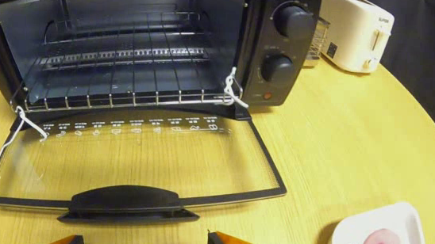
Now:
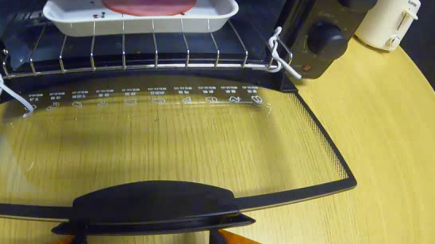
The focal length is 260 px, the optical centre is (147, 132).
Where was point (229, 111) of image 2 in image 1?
[191, 137]
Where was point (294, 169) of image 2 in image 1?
[255, 181]
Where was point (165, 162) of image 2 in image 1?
[144, 175]
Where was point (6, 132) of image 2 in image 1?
[27, 153]
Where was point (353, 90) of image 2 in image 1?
[322, 113]
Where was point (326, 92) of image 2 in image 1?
[292, 117]
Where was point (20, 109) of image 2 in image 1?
[36, 136]
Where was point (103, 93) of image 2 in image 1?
[97, 124]
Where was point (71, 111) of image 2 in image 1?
[74, 138]
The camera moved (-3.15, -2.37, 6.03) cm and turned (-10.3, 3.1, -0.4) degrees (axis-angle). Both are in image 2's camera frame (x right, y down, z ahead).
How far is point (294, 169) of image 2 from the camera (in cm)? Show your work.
Match in image 1: (255, 181)
Lens distortion: too large to triangulate
Depth by eye ≈ 19.7 cm
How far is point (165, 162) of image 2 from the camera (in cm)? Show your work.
Match in image 1: (144, 175)
Lens distortion: too large to triangulate
Depth by eye ≈ 20.2 cm
